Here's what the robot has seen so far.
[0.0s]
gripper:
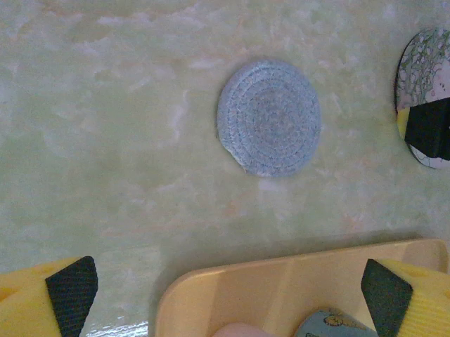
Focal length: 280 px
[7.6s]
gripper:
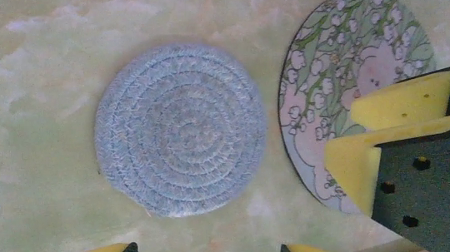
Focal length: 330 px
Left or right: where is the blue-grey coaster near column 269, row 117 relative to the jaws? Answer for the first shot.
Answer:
Right.
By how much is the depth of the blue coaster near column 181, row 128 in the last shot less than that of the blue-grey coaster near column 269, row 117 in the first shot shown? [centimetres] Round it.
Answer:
5 cm.
